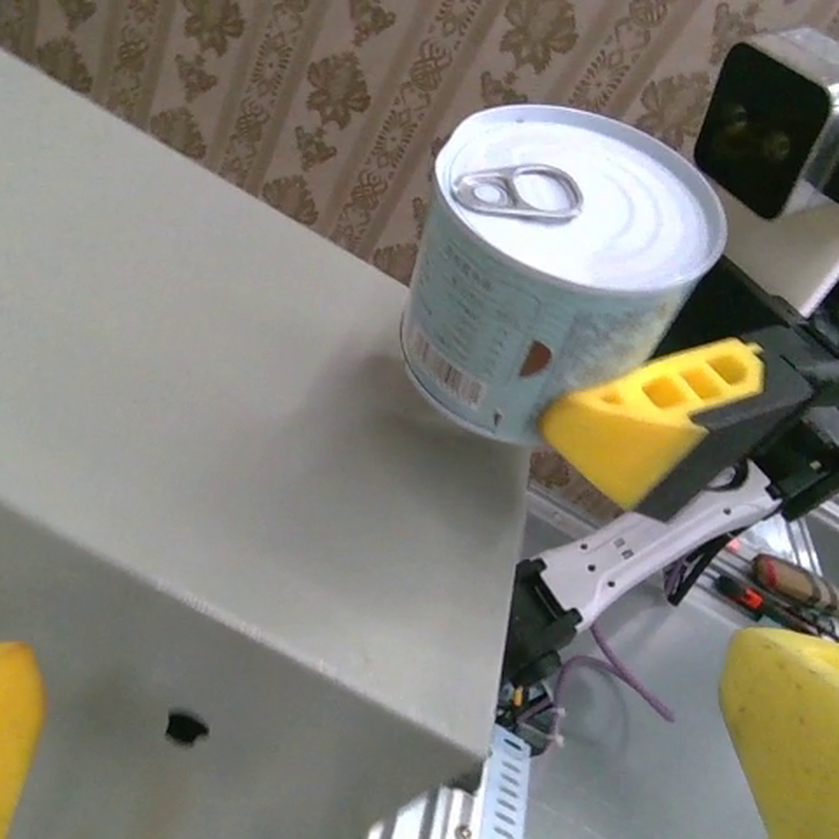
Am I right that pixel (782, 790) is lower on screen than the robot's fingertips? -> yes
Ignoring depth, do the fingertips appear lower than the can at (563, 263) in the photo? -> yes
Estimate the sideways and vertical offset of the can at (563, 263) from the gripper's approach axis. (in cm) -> 4.4 to the right, then 3.5 up
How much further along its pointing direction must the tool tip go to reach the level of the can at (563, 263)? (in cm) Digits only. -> 9.1
